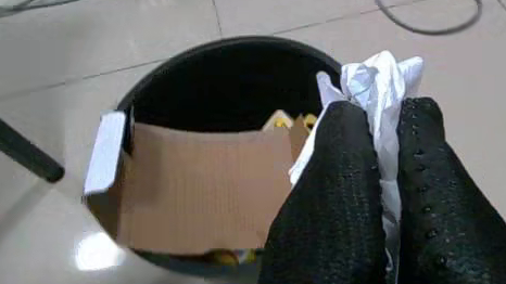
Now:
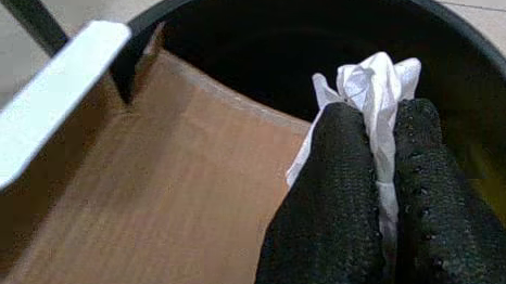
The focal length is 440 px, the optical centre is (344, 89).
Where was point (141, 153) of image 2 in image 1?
[149, 178]
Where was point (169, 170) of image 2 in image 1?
[168, 182]
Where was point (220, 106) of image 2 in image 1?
[182, 142]
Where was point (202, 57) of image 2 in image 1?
[160, 120]
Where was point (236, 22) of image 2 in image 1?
[172, 92]
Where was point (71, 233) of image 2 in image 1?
[134, 220]
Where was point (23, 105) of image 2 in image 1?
[95, 161]
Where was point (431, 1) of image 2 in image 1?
[278, 39]
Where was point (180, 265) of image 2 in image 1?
[193, 222]
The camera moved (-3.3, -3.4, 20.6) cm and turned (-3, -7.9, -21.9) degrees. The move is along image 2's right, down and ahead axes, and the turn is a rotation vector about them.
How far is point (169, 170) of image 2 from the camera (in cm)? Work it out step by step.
Match in image 1: (168, 182)
Lens distortion: small
Without the rotation = (168, 182) rotated by (3, 7.9, 21.9) degrees = (218, 98)
Shift in y = 98 − 170 = -72 px
Pixels from centre = 98 − 89 = 9 px
Depth = (focal length × move down − pixels from centre × move ahead) ÷ shift = (440 × (-3.4) − 9 × 20.6) ÷ (-72) = (-1496 − 185.4) ÷ (-72) = -1681.4 ÷ (-72) = 23.4 cm
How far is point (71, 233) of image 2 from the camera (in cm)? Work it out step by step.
Match in image 1: (134, 220)
Lens distortion: small
Without the rotation = (134, 220) rotated by (3, 7.9, 21.9) degrees = (178, 119)
Shift in y = 119 − 233 = -114 px
Pixels from centre = 119 − 89 = 30 px
Depth = (focal length × move down − pixels from centre × move ahead) ÷ shift = (440 × (-3.4) − 30 × 20.6) ÷ (-114) = (-1496 − 618) ÷ (-114) = -2114 ÷ (-114) = 18.5 cm
